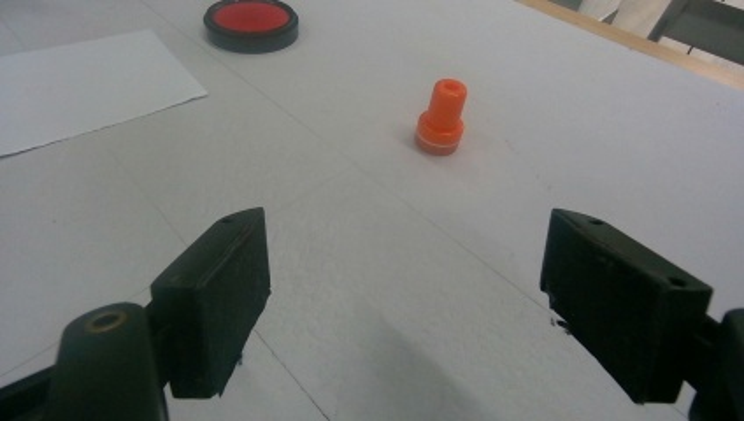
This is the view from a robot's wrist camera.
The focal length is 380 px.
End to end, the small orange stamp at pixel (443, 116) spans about 1.6 inches.
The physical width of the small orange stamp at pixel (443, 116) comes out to 0.9 inches.
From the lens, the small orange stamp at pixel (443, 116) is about 8.1 inches away.
